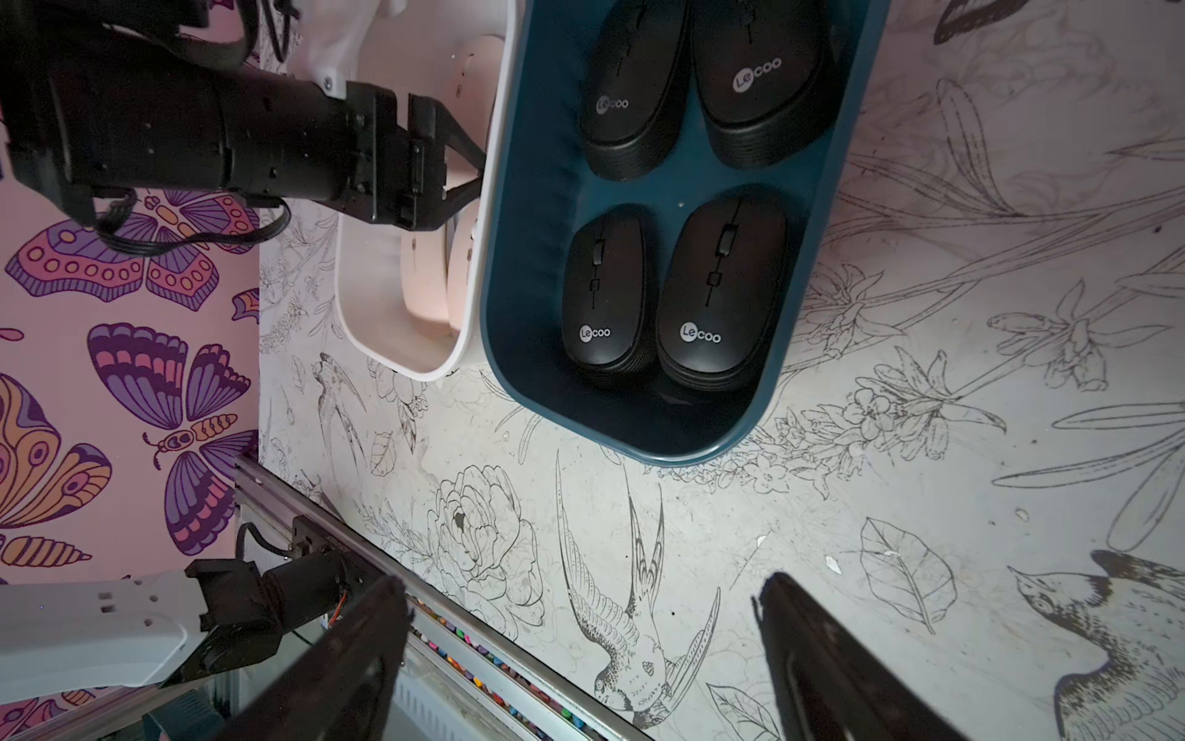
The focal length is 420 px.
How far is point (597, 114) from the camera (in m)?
0.235
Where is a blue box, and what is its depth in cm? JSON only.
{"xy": [660, 441], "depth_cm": 19.9}
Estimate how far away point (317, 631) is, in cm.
45.7
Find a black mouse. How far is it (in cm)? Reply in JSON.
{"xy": [639, 63], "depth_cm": 22.3}
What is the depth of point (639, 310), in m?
0.231
